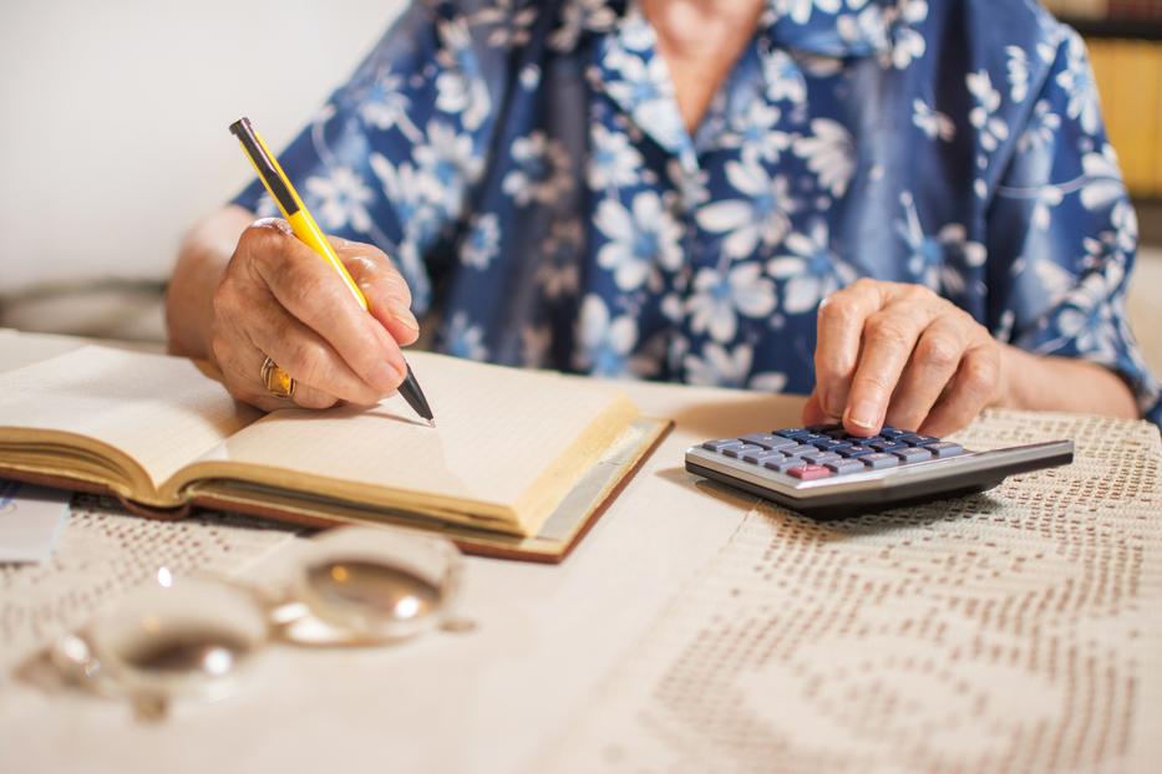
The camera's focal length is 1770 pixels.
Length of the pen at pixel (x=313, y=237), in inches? about 5.3 inches
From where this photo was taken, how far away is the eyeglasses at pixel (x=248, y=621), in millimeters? about 500 millimeters
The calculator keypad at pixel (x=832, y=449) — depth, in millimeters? about 620 millimeters
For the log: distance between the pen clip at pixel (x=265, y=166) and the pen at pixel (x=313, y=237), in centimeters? about 3.1 centimeters
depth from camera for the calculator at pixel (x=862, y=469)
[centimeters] about 59.6 centimeters
